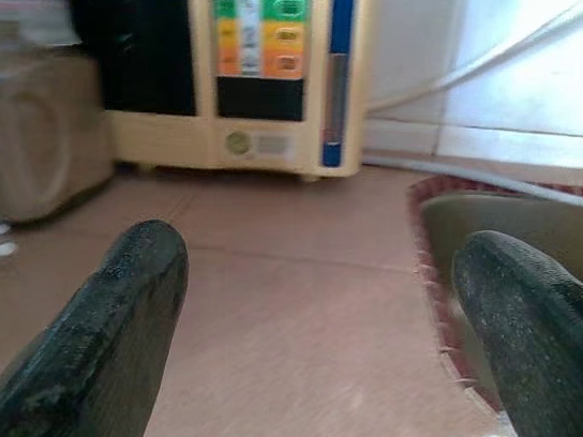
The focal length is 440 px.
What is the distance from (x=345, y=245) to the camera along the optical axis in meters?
0.310

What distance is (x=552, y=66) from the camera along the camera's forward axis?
0.460 meters

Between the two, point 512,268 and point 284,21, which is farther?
point 284,21

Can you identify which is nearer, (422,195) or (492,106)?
(422,195)

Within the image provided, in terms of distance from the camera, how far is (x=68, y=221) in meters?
0.323

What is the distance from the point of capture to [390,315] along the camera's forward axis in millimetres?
243

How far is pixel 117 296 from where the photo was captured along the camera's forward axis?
0.069 meters

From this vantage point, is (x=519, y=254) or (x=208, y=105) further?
(x=208, y=105)

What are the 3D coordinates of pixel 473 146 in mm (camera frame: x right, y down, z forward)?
(214, -85, 503)

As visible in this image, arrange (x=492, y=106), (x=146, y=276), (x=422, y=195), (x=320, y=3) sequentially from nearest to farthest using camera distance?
(x=146, y=276) < (x=320, y=3) < (x=422, y=195) < (x=492, y=106)

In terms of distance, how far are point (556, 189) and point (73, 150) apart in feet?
1.465

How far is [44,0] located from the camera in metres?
0.290

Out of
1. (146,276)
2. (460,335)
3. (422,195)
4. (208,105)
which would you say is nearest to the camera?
(146,276)

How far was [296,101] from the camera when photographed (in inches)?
13.44

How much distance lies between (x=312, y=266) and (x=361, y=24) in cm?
18.3

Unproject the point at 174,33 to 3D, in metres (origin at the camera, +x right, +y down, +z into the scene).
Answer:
(-0.089, -0.140, 0.329)

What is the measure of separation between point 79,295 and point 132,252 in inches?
0.60

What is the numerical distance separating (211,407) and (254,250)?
0.132m

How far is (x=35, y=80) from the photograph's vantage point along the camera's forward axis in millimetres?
275

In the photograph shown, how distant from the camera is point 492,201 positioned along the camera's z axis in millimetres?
433

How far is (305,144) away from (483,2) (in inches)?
10.36

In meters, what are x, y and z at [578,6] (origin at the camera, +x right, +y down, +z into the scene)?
(0.290, -0.214, 0.435)

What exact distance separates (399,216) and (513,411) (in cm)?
28.9
